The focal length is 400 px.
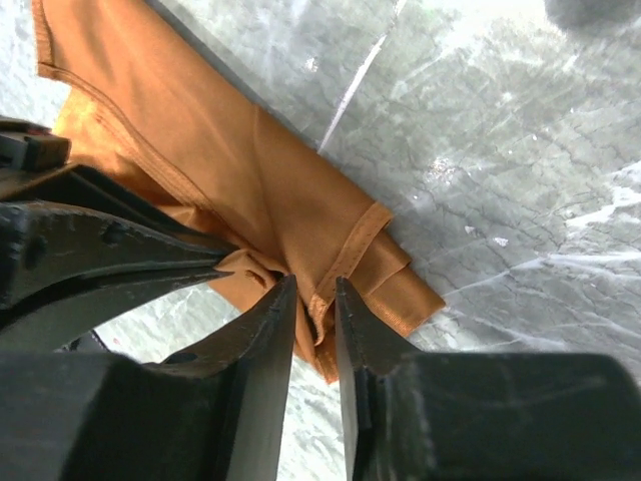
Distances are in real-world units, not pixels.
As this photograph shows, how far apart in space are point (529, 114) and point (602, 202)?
3.4 cm

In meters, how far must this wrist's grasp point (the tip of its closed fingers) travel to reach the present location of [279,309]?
0.037

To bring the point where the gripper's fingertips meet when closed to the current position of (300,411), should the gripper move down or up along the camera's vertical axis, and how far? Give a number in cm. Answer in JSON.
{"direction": "down", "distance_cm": 8.8}

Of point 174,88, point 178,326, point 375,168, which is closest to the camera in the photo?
point 375,168

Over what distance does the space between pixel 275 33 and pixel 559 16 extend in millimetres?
105

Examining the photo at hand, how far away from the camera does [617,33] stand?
103 millimetres

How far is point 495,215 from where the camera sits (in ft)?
0.449

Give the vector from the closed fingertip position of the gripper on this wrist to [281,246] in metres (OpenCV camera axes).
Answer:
(-0.016, -0.015, 0.030)

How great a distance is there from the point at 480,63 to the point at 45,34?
0.754 feet

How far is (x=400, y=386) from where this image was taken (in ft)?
0.129

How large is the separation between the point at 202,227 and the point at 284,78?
9.2 centimetres

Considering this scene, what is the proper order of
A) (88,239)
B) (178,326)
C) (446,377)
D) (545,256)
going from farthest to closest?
1. (178,326)
2. (545,256)
3. (88,239)
4. (446,377)

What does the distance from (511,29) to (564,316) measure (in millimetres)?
95

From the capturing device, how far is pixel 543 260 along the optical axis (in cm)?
13.2

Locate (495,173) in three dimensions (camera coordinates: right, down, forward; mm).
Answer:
(56, -22, 132)

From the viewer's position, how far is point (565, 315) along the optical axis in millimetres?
134

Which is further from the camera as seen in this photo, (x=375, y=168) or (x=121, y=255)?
(x=375, y=168)

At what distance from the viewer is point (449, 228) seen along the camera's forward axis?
148mm

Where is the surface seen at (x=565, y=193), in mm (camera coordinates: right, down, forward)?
(74, -14, 122)

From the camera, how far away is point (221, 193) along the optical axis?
0.206m

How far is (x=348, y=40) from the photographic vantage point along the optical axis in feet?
0.481

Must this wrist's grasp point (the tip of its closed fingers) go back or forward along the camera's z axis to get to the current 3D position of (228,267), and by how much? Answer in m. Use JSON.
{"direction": "forward", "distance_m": 0.032}

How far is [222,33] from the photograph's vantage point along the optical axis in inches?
7.07

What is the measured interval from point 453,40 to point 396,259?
0.264 ft

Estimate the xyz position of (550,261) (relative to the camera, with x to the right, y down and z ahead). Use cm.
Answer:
(7.5, 0.8, 13.1)

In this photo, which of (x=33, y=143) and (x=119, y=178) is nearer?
(x=33, y=143)

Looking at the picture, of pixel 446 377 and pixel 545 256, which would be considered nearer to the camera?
pixel 446 377
